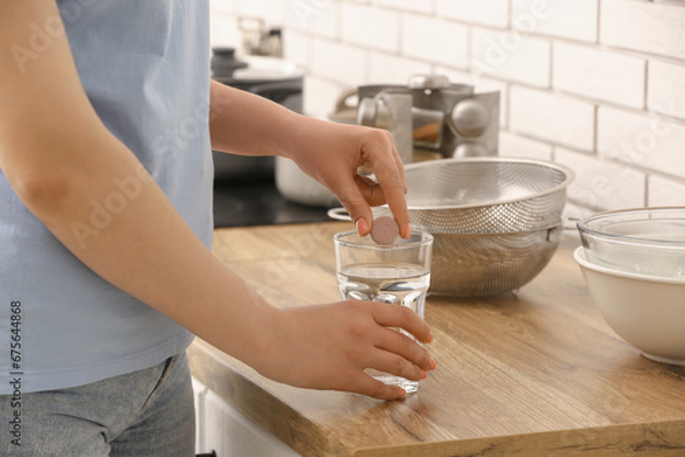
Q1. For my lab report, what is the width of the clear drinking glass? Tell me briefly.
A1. It measures about 0.08m.

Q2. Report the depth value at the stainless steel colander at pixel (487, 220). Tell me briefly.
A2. Estimated at 1.56m.

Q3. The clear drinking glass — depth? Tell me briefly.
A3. Close to 1.36m.

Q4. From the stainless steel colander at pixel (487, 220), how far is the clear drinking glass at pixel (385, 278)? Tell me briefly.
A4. Around 0.23m.

